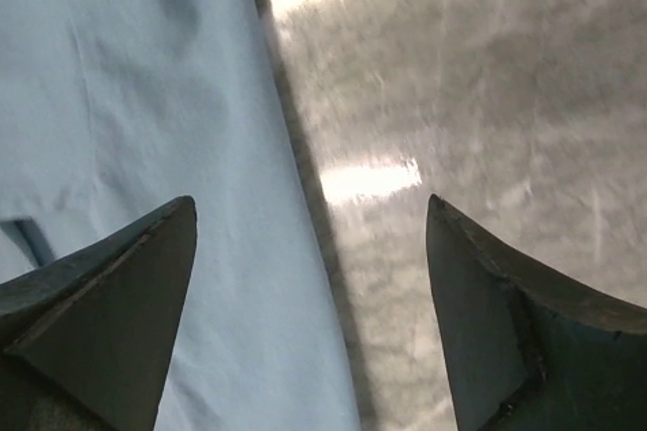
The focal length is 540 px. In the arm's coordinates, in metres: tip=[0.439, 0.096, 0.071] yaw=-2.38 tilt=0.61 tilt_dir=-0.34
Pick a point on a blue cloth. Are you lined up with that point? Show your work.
Blue cloth: pixel (75, 71)
Where the gripper would land if lowered vertically: (359, 147)
Offset right in the picture ≈ -0.121 m
Offset up in the picture ≈ 0.022 m
Picture right, in the arm's axes = (cos(yaw), sin(yaw)) = (cos(-2.38), sin(-2.38)) = (-0.724, -0.690)
Picture up, in the arm's axes = (-sin(yaw), cos(yaw)) = (0.690, -0.724)
Move = offset right × picture right + offset up × picture up = -0.121 × (-0.724, -0.690) + 0.022 × (0.690, -0.724) = (0.103, 0.068) m
Goal = tip + move = (0.439, 0.096) + (0.103, 0.068) = (0.542, 0.164) m
Length of the move = √(0.103² + 0.068²) = 0.123 m
Lined up (within 0.02 m)? 0.123 ≥ 0.02, so no
